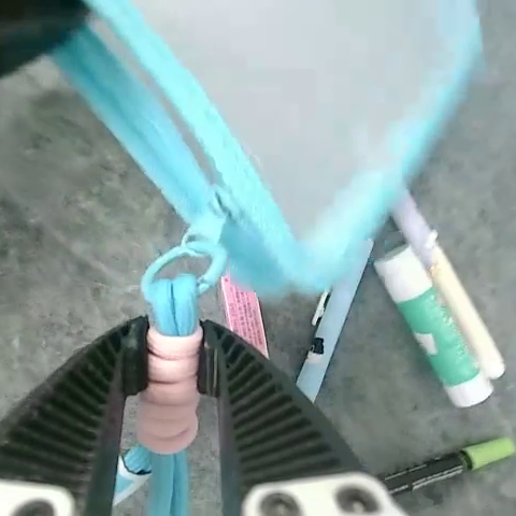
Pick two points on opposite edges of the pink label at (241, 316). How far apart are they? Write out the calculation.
Physical span ≈ 1.7 cm
Edge pixels: (226, 319), (261, 313)
Apparent span = √((261 - 226)² + (319 - 313)²) = 36 px
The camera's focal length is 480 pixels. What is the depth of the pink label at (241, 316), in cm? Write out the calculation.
Distance from the camera = focal length × physical span / apparent span = 480 × 1.7 / 36 = 22.7 cm
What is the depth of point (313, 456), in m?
0.086
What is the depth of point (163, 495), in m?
0.154
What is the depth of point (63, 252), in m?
0.228
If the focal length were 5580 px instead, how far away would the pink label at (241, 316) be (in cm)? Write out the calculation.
Distance from the camera = focal length × physical span / apparent span = 5580 × 1.7 / 36 = 263.5 cm
